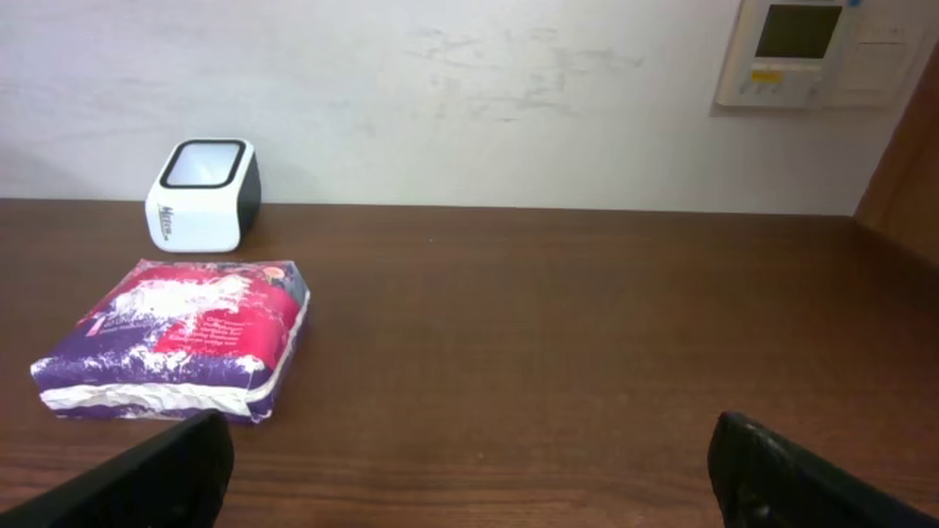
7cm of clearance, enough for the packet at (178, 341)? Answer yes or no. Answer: No
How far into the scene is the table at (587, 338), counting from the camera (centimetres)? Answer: 39.2cm
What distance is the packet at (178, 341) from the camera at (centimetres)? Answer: 28.5cm
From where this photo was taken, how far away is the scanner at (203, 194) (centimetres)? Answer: 47.4cm
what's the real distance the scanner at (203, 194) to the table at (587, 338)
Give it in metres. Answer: 0.394m
